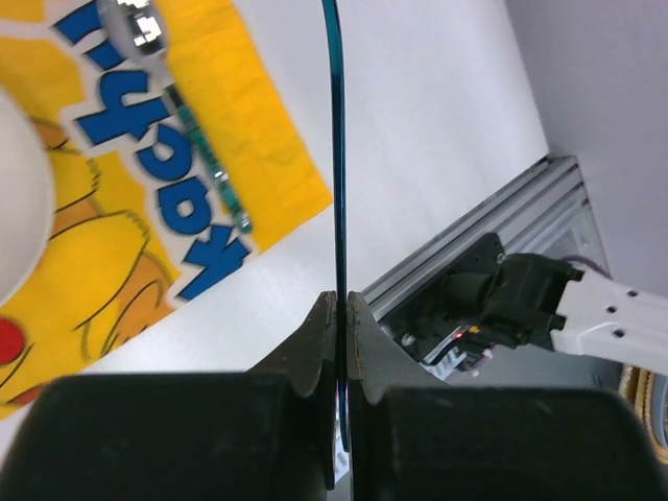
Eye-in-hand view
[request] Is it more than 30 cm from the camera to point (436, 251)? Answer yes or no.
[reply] yes
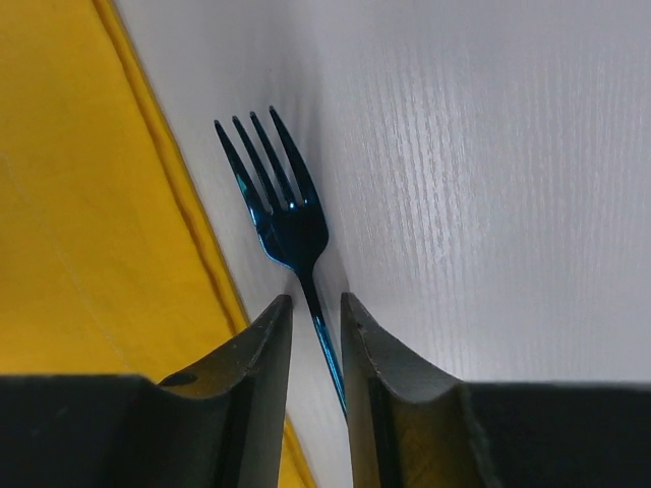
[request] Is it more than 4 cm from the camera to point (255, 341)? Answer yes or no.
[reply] yes
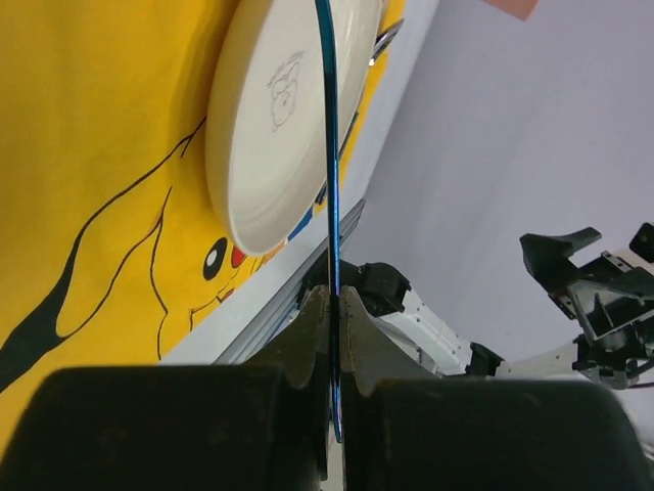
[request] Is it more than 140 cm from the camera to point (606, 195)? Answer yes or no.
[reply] no
